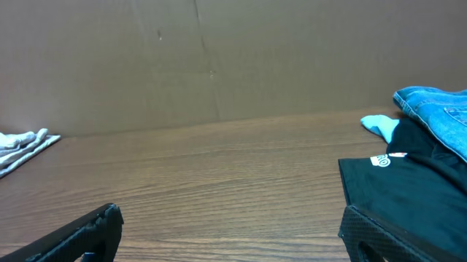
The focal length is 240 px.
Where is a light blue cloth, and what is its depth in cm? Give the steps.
Position in the image: (381, 124)
Endpoints: (362, 118), (392, 131)
Apparent size = sqrt((392 - 362)^2 + (131 - 118)^2) = 33 px
Physical size: about 6.9 cm
Distance from the camera = focal length * physical size / apparent size = 240 * 6.9 / 33 = 50.2 cm
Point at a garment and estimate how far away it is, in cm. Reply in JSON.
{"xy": [435, 106], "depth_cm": 39.5}
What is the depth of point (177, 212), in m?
0.359
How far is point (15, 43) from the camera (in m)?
0.600
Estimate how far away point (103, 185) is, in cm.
45.6
